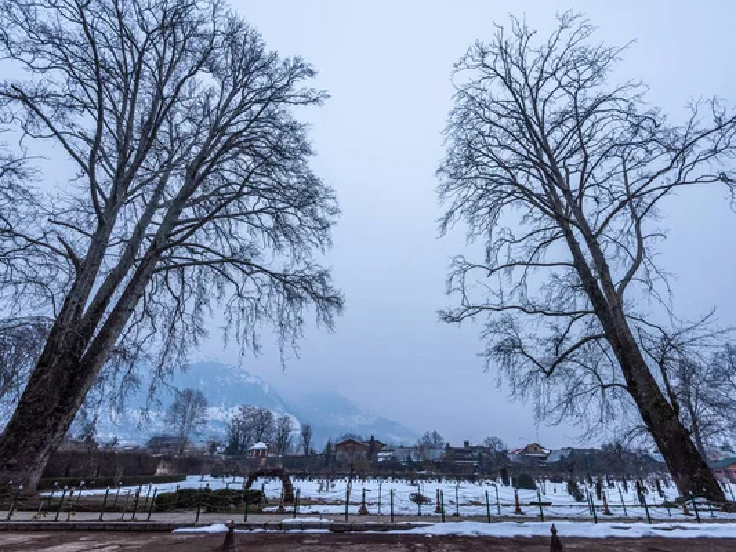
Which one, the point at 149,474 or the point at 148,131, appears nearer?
the point at 148,131

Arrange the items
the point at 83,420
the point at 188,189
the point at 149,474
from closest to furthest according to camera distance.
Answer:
the point at 83,420
the point at 188,189
the point at 149,474

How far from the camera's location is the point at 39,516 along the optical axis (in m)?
8.78

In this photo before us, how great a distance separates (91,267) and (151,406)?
12.8ft

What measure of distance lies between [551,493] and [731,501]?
3082 centimetres

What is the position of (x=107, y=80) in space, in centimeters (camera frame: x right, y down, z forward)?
(-757, -570, 1139)

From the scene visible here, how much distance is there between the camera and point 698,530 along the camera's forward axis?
600 cm

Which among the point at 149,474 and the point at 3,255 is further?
the point at 149,474

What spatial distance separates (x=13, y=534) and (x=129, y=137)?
9.52 metres

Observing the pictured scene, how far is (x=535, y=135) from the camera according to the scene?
43.6ft

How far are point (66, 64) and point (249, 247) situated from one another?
259 inches

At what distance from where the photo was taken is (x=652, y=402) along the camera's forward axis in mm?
9260

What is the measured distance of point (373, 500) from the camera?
2405cm

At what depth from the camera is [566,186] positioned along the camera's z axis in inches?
496

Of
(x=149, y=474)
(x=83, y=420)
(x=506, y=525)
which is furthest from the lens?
(x=149, y=474)

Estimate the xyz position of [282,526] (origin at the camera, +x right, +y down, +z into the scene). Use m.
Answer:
(-1.60, 4.74, 7.24)

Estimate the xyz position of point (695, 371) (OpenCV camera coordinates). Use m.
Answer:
(10.41, 3.05, 11.57)

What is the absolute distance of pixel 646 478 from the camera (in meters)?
48.8

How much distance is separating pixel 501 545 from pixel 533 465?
73404 mm

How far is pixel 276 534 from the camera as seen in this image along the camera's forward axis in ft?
21.5

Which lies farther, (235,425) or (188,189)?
(235,425)

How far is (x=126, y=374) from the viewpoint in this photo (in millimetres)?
10052

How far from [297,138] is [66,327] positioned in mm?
8265
